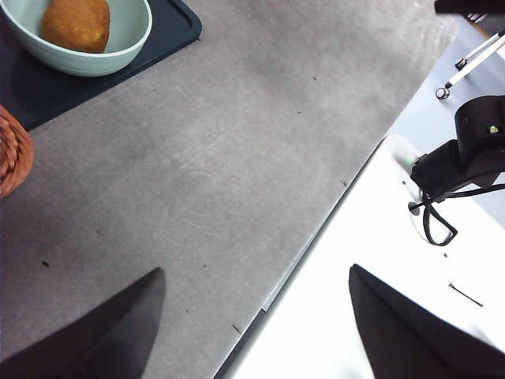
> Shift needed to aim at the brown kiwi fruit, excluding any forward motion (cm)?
left by 15.9 cm, up by 9.6 cm
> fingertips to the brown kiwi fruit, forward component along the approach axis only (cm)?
23.6 cm
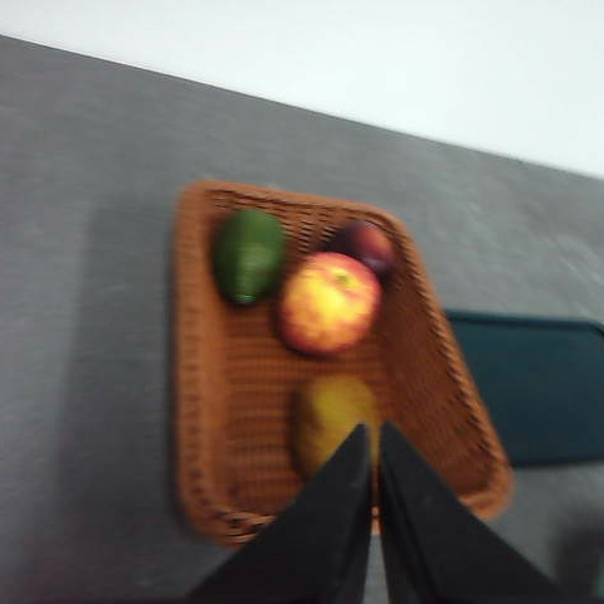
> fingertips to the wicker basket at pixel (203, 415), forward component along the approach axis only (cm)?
16.1 cm
